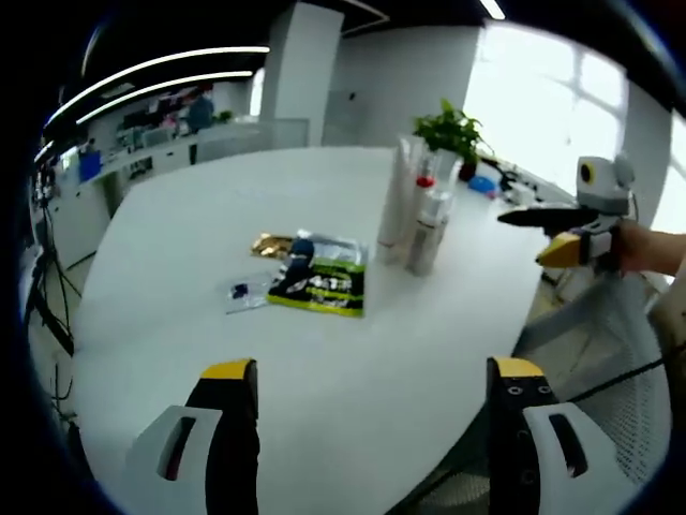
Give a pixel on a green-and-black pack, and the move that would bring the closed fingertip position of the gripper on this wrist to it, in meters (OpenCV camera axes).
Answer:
(317, 288), offset (-0.057, -0.021, 0.154)

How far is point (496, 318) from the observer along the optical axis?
0.28 meters

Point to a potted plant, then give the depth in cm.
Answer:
(453, 127), 86.8 cm

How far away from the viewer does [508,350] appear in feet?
0.78

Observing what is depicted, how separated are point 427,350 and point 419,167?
0.24 meters

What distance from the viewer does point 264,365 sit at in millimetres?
186

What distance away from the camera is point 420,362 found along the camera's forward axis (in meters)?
0.22

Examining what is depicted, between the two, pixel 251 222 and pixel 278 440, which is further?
pixel 251 222

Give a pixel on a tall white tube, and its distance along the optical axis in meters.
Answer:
(393, 199), 0.284 meters

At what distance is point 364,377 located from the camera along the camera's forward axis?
0.20 meters

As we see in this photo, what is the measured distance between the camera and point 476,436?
0.15 metres

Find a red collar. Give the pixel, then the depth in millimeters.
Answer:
(426, 182), 304 millimeters

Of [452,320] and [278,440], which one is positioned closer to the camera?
[278,440]

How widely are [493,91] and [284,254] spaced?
8.531 feet

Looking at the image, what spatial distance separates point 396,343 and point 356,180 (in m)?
0.55

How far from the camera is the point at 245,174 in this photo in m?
0.62

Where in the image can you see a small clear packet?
(245, 290)

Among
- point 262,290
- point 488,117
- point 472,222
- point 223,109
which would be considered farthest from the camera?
point 223,109

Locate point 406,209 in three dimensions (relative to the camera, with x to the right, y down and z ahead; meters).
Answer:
(0.056, -0.074, 0.301)

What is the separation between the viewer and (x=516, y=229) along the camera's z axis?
0.61 m

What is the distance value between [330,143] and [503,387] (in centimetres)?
368.9

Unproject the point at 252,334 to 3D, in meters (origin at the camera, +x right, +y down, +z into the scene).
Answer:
(-0.119, 0.074, 0.211)
